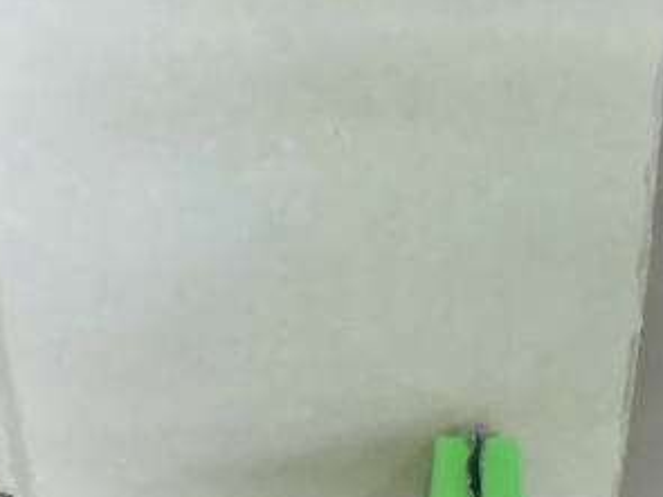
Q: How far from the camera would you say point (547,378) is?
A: 129 millimeters
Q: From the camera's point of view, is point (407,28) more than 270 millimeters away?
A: No
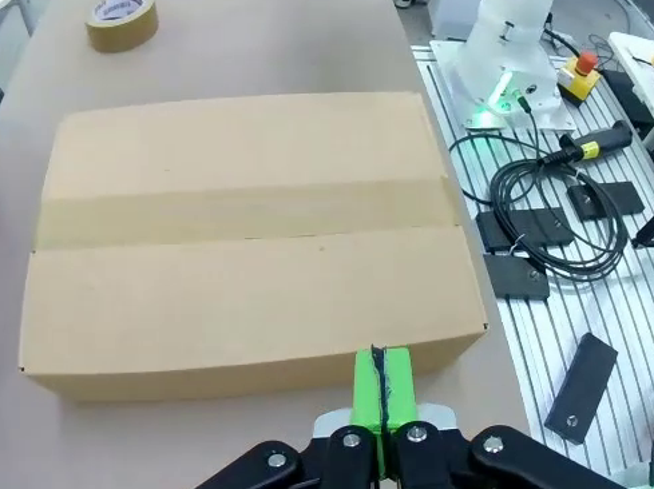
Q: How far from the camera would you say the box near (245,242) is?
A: 365 millimeters
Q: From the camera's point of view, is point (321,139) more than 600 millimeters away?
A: No
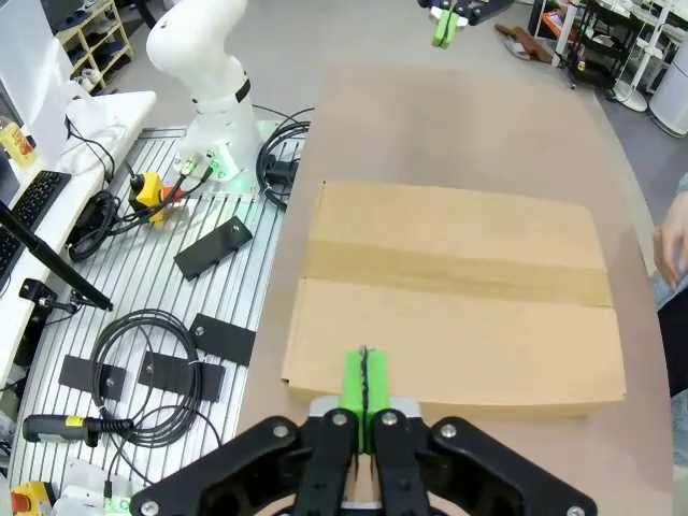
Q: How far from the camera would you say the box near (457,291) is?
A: 378 millimeters
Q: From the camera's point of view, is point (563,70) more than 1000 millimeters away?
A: Yes
